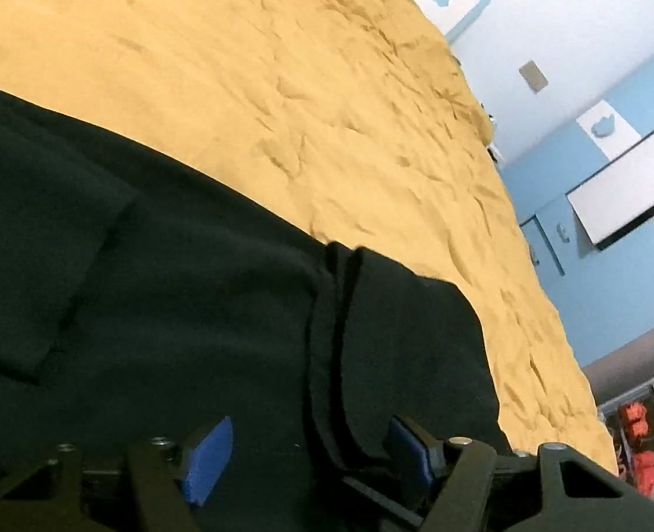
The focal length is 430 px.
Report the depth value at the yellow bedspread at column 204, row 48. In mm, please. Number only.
376
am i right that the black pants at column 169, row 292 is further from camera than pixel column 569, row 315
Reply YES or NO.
NO
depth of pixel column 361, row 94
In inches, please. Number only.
24.8
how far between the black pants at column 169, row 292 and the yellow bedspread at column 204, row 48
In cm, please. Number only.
28.9
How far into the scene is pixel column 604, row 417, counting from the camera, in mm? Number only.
1666
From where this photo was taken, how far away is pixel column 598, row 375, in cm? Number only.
163.1
